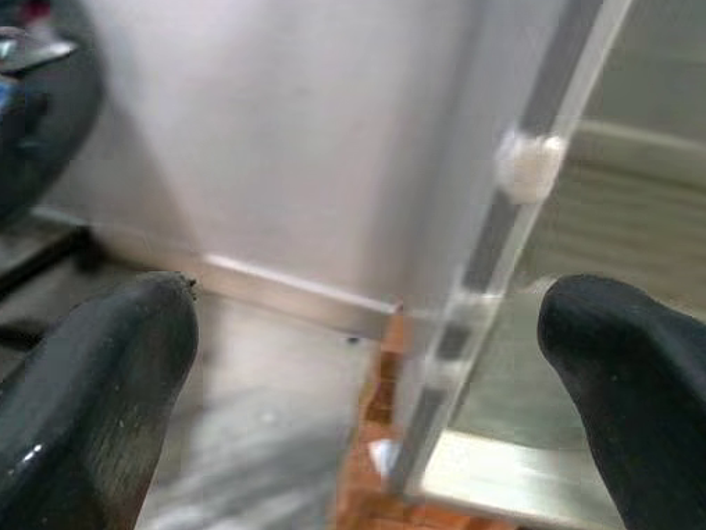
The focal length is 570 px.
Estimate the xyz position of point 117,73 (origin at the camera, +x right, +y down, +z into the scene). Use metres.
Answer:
(-0.365, -0.297, 0.866)

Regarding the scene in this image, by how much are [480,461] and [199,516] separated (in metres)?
0.414

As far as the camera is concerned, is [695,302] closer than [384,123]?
Yes

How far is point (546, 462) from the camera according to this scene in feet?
2.145

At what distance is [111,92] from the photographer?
887 millimetres

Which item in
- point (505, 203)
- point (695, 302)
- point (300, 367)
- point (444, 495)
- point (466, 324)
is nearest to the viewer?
point (505, 203)

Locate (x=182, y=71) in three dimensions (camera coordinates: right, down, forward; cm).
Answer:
(-25.6, -29.0, 84.4)

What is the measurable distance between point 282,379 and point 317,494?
8.26 inches

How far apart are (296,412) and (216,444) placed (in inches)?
5.44

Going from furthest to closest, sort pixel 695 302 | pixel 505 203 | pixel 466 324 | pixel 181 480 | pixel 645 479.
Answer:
pixel 181 480 → pixel 695 302 → pixel 466 324 → pixel 505 203 → pixel 645 479

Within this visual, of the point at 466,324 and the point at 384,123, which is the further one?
the point at 384,123

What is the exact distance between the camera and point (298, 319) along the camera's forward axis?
1.080 meters

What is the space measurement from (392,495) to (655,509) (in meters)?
0.600

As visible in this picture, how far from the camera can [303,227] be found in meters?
0.959

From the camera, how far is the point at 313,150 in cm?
87.5

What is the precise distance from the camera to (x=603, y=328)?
84 mm

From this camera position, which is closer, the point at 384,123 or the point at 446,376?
the point at 446,376

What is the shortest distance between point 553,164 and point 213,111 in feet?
2.135

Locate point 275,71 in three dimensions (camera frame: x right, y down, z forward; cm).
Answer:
(-11.2, -27.9, 81.7)

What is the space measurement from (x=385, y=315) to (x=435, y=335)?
0.560 m

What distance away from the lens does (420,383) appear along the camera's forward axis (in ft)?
1.689

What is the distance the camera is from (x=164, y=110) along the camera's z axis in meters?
0.885

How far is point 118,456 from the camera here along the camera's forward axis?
7.1 centimetres
